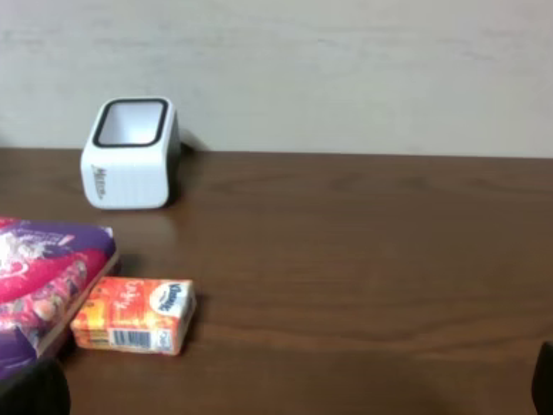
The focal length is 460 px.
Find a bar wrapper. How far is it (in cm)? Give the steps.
Position in the image: (134, 313)
Edges: (78, 313), (190, 317)
Size in pixels = sqrt((190 - 78)**2 + (317 - 313)**2) = 112 px
Actual size ~ 7.5 cm
Depth = focal length * actual size / size in pixels = 460 * 7.5 / 112 = 30.8 cm
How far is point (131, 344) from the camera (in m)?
0.306
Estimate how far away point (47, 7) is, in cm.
54.1
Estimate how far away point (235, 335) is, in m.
0.331
